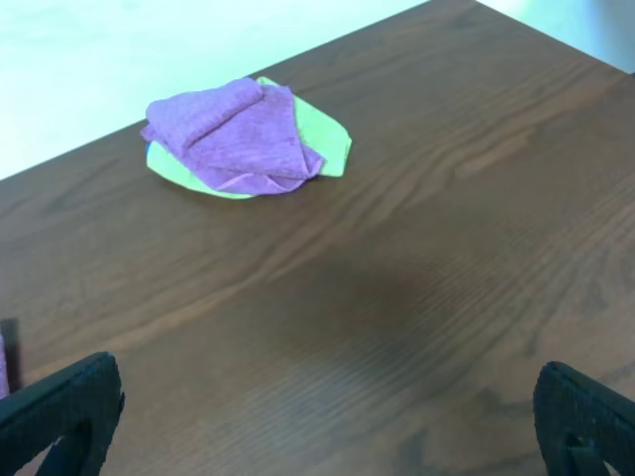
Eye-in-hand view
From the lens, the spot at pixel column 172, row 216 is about 482 millimetres away.
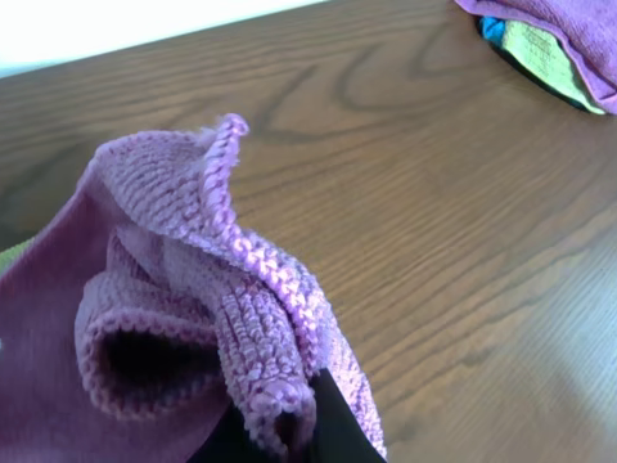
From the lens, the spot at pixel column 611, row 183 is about 484 millimetres away.
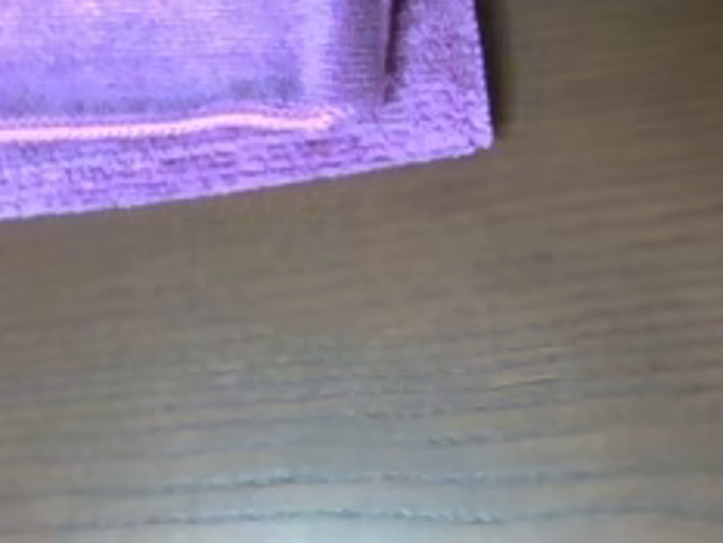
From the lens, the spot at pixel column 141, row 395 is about 272 millimetres away.
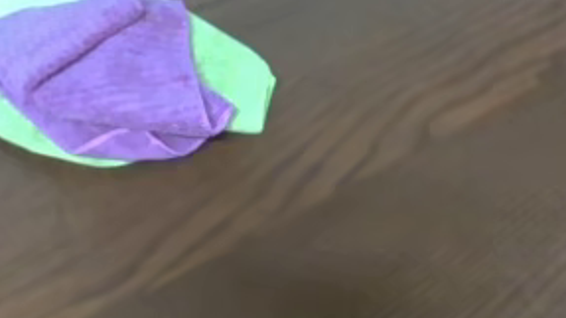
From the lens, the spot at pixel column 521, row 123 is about 470 millimetres away.
